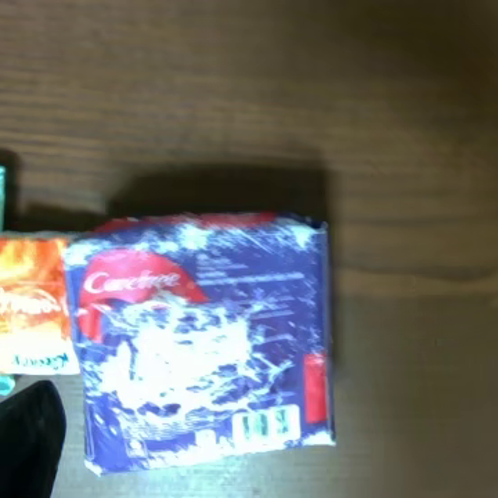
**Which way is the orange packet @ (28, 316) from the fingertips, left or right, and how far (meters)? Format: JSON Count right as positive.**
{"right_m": -0.127}

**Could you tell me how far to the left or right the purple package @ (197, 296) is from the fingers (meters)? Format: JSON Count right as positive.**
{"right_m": -0.037}

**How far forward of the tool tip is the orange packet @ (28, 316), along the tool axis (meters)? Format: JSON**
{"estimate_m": 0.118}

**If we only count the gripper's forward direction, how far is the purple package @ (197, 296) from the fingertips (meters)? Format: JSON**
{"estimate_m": 0.101}

